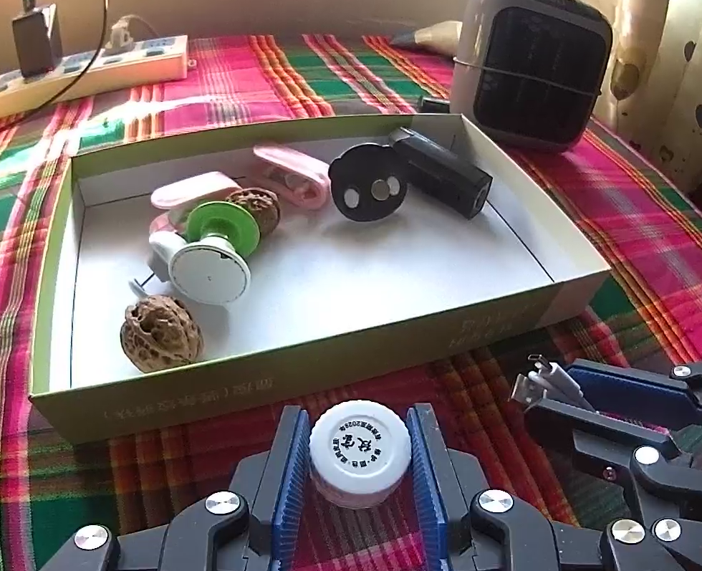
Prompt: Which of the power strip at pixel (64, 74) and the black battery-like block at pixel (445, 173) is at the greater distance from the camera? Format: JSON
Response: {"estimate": "power strip"}

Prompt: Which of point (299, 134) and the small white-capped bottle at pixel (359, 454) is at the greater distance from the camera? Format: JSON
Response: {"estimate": "point (299, 134)"}

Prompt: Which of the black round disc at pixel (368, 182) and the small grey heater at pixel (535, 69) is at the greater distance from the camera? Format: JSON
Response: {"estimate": "small grey heater"}

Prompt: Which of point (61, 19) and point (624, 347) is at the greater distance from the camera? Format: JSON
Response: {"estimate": "point (61, 19)"}

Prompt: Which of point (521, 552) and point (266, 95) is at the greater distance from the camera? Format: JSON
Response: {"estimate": "point (266, 95)"}

